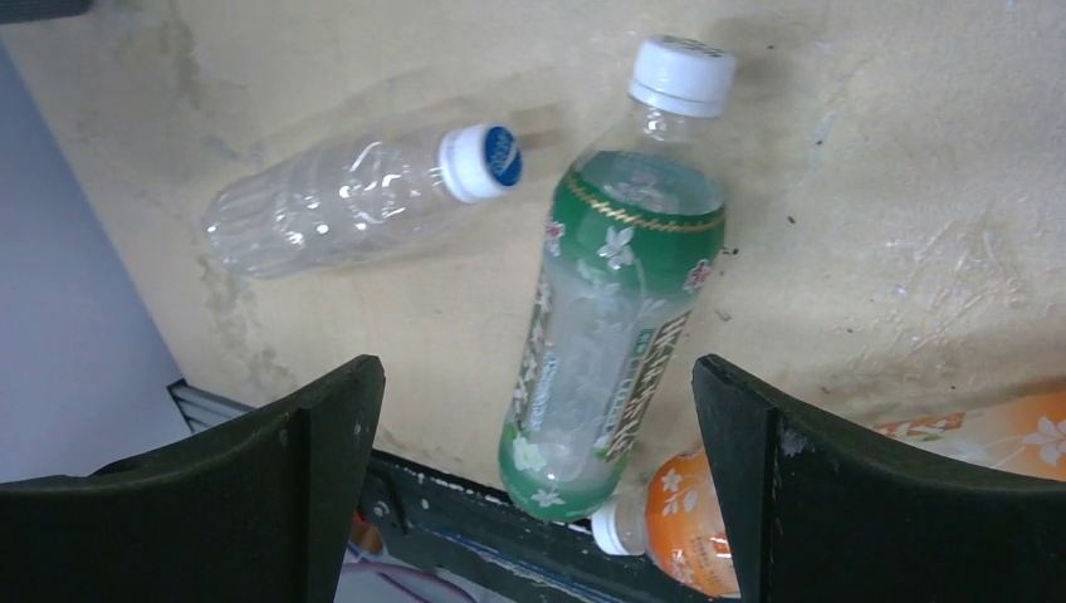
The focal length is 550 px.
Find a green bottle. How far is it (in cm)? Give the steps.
Location: (617, 302)
Opposite edges: (544, 246), (691, 310)
Apparent size = sqrt((691 - 544)**2 + (310 - 246)**2) = 160 px
Real size ~ 5.8 cm
Depth = focal length * real size / apparent size = 550 * 5.8 / 160 = 19.9 cm
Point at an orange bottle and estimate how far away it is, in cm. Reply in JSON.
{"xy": [704, 528], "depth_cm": 21.9}
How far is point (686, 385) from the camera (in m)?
0.264
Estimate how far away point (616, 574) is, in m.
0.359
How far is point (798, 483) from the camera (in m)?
0.089
